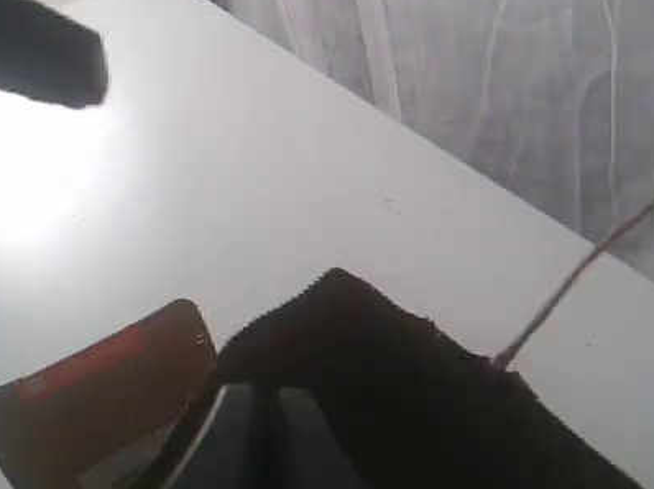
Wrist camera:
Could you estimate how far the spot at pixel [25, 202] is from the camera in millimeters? 812 millimeters
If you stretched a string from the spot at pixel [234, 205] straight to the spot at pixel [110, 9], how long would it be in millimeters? 508 millimeters
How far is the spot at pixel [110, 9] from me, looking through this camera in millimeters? 1098 millimeters
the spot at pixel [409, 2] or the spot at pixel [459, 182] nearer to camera the spot at pixel [459, 182]
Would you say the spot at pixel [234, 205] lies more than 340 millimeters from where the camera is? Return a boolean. true
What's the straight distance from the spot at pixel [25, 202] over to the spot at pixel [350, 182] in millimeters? 341 millimeters
